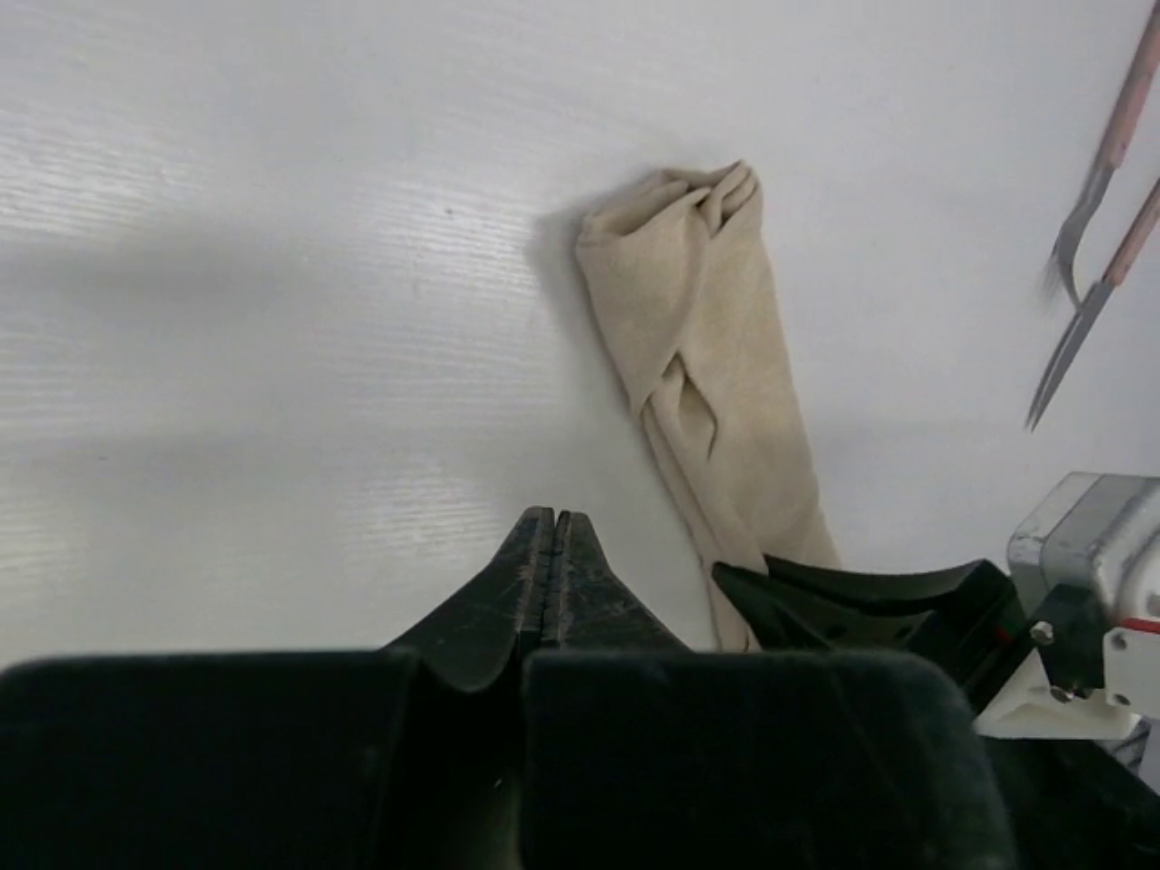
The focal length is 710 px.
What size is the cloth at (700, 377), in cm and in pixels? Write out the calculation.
Physical size ≈ 17.1 cm
Opposite edges: (659, 174), (739, 564)
Size in the image = sqrt((739 - 659)^2 + (564 - 174)^2) = 398 px
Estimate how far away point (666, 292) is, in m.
0.270
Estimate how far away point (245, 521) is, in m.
0.230
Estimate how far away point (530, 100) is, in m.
0.248
